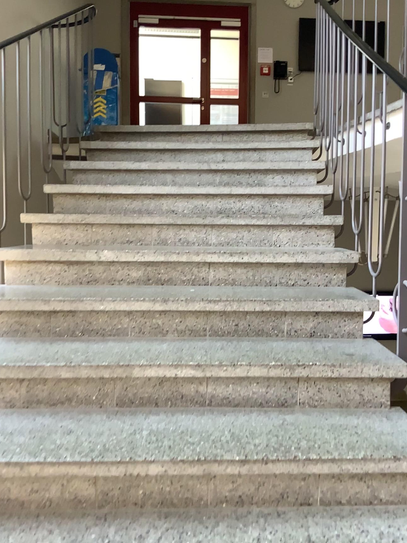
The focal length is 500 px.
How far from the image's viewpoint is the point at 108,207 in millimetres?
2838

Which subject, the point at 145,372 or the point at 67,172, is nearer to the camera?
the point at 145,372

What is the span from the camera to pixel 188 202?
2794 millimetres

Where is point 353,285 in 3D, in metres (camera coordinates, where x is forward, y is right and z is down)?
(2.13, 0.64, 0.06)

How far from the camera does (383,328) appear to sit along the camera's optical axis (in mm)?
1781

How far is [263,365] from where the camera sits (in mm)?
1647

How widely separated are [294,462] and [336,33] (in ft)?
7.82

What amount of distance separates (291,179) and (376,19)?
1.16 meters

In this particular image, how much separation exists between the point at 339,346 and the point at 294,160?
1670 mm

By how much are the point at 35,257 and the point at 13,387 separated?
74cm

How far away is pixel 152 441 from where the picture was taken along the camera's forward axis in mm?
1436

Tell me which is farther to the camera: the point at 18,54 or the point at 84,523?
the point at 18,54

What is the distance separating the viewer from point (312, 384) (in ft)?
5.46

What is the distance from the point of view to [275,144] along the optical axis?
3273 mm

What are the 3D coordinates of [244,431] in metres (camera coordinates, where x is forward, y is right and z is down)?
(1.50, 0.12, 0.48)

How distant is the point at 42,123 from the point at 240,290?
2.52m

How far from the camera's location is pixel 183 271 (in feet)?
7.28

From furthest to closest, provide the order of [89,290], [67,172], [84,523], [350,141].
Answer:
1. [67,172]
2. [350,141]
3. [89,290]
4. [84,523]

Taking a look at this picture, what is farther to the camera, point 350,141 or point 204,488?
point 350,141

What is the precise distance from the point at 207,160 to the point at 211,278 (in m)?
1.20

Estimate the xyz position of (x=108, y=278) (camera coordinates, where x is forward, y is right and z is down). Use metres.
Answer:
(2.20, -0.42, 0.03)

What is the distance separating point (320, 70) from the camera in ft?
9.62

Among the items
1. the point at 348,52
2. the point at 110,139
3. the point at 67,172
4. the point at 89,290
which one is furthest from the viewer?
the point at 110,139
